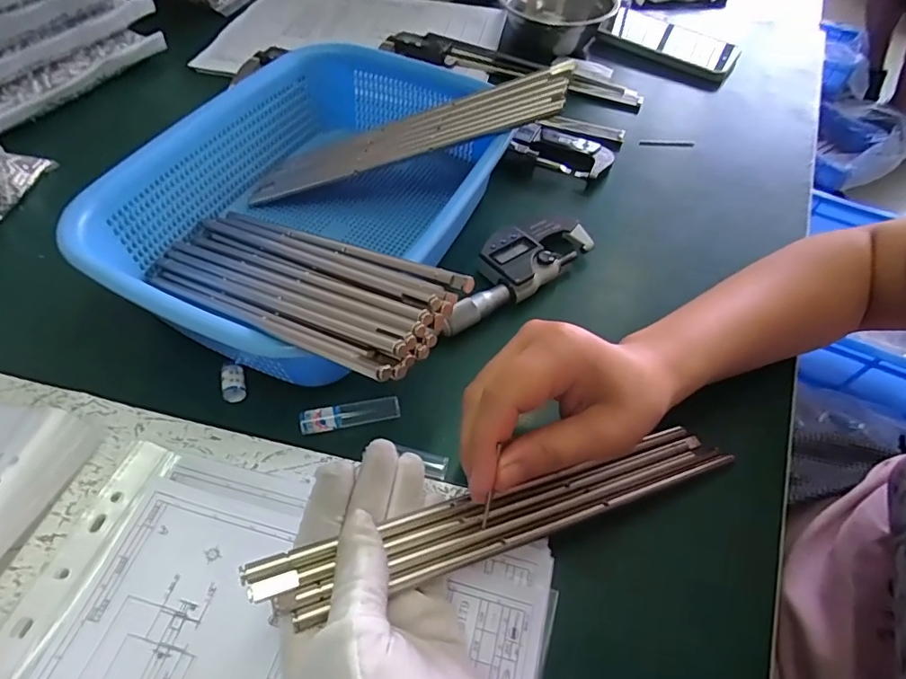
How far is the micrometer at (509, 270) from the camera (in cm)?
37.7
